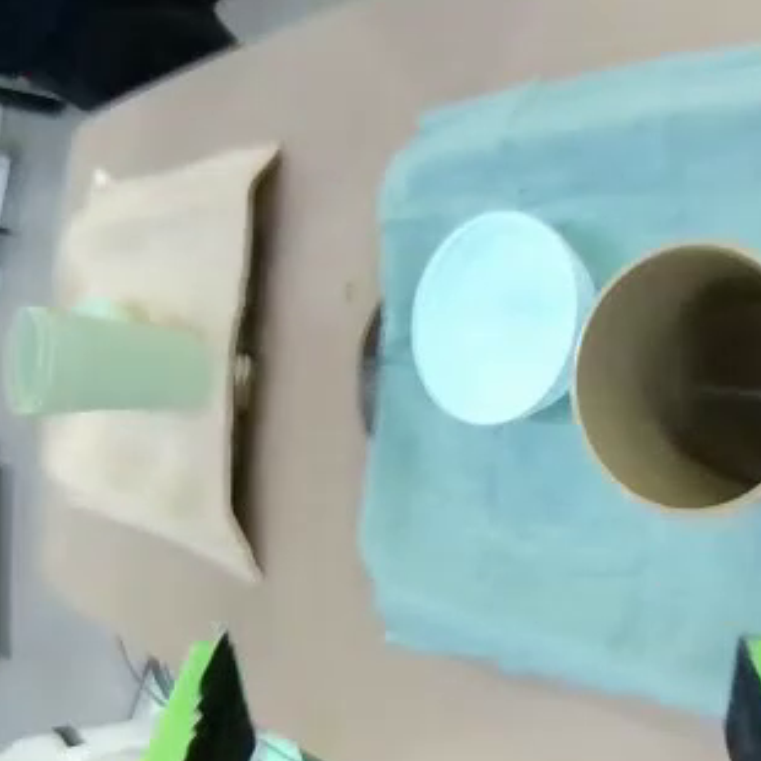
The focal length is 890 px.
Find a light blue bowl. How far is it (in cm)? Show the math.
Position in the image: (504, 293)
Edge pixels: (469, 423), (527, 215)
Apparent size = √((527 − 469)² + (423 − 215)²) = 216 px
Actual size ≈ 11.3 cm
Distance from the camera = focal length × actual size / apparent size = 890 × 11.3 / 216 = 46.6 cm
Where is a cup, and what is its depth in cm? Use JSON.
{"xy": [74, 362], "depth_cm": 65.2}
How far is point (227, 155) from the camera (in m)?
0.743
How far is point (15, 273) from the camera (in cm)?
350.4
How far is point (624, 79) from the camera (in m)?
0.471
